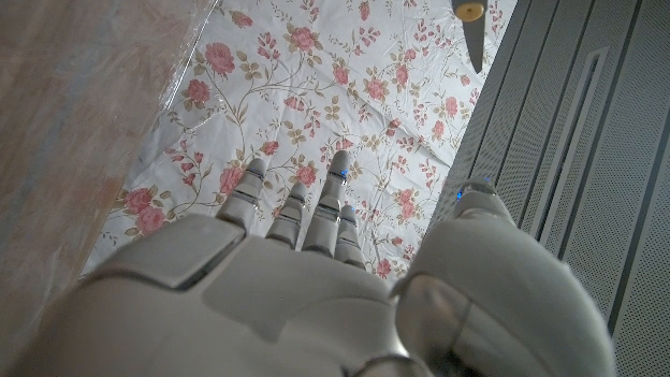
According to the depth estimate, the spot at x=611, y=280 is 90 centimeters from the camera.
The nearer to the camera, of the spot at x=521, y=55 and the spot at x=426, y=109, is the spot at x=426, y=109.
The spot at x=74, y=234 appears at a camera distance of 40 centimeters.
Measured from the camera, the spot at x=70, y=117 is 28 centimeters away.
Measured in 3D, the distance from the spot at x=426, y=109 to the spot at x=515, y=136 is 103 centimeters.
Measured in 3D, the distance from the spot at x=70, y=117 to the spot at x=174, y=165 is 29 centimeters.
